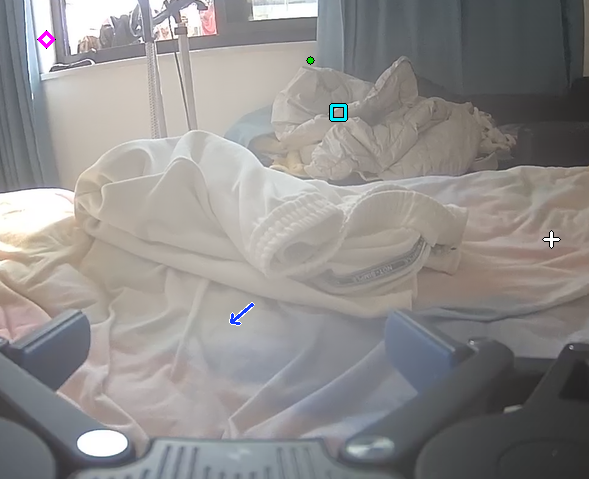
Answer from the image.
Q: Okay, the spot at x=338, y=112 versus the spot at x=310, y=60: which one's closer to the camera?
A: the spot at x=338, y=112
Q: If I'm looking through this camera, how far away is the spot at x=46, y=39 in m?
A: 1.63 m
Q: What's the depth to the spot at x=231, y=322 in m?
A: 0.41 m
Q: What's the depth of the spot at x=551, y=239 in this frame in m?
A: 0.54 m
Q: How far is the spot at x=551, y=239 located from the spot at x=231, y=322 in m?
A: 0.43 m
